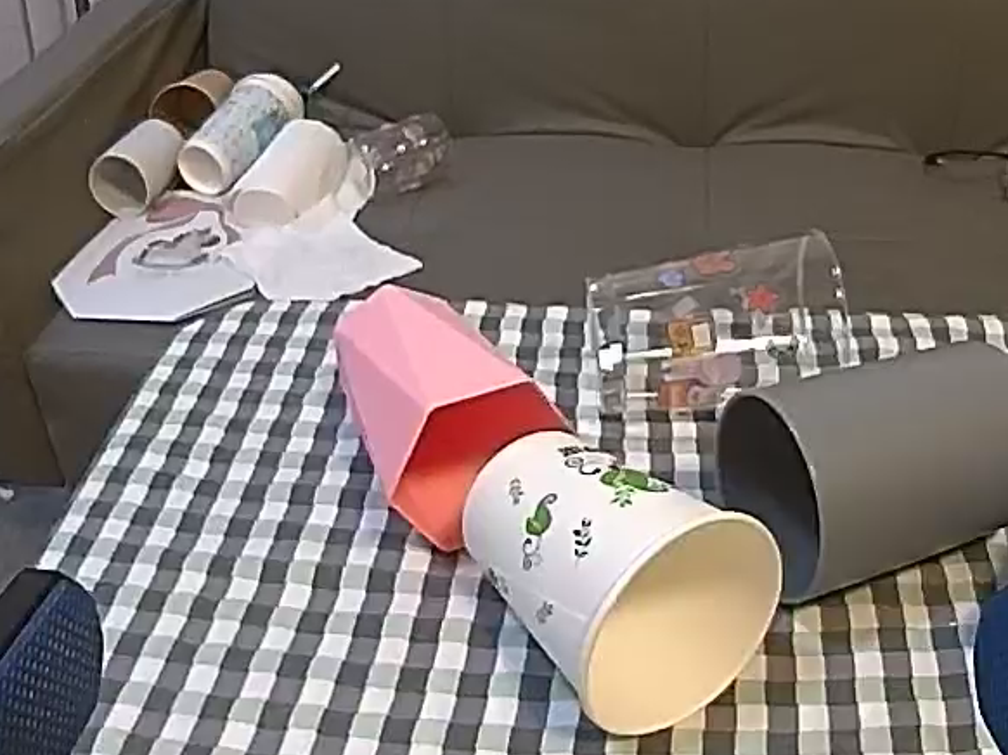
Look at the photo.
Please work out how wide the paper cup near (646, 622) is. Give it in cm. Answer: Approximately 6.0 cm.
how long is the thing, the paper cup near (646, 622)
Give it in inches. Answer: Approximately 3.8 in.
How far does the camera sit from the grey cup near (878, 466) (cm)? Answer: Approximately 30.8 cm.
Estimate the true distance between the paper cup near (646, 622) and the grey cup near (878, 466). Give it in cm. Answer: Approximately 8.4 cm.
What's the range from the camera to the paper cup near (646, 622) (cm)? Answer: Approximately 29.9 cm.
